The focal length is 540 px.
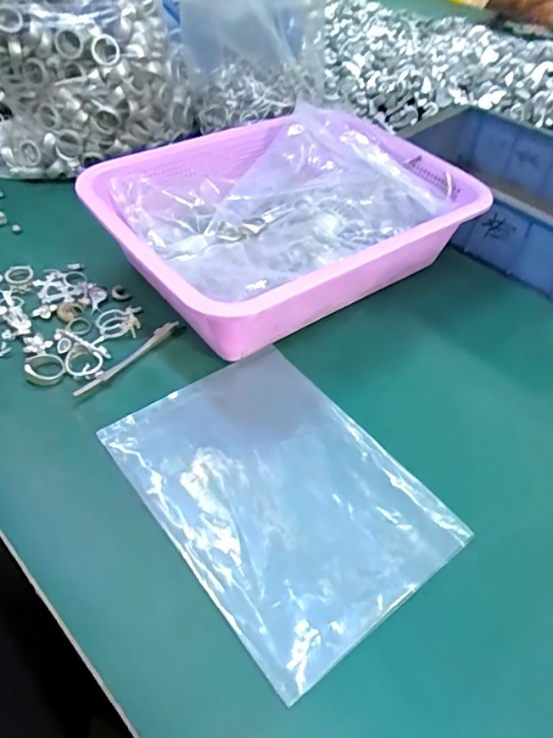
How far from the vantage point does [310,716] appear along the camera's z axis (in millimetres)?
259

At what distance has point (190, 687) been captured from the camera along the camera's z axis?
267 mm

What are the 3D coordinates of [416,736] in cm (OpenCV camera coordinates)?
(6.6, 17.5, 25.9)

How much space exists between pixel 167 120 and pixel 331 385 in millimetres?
351

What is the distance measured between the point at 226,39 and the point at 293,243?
314 millimetres

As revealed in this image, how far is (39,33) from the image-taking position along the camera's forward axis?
1.598ft

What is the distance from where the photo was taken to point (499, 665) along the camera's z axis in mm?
285

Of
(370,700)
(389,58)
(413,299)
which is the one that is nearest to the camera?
(370,700)

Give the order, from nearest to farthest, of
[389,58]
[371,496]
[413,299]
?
1. [371,496]
2. [413,299]
3. [389,58]

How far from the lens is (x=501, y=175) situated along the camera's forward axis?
24.78 inches

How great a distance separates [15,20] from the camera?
50.7cm

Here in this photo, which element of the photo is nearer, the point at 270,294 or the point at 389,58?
the point at 270,294

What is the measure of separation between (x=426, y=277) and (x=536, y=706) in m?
0.347

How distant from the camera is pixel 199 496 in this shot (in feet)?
1.102

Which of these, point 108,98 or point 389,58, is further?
point 389,58

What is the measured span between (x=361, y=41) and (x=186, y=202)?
0.593 meters

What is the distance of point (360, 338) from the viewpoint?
44.4 cm

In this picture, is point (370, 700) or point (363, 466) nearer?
point (370, 700)

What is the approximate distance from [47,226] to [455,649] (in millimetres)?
484

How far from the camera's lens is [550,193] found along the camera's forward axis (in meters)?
0.599

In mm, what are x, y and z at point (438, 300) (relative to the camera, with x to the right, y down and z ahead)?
(145, -61, 488)

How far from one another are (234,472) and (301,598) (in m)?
0.090

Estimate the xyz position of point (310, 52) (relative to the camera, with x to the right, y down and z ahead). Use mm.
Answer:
(55, -506, 871)
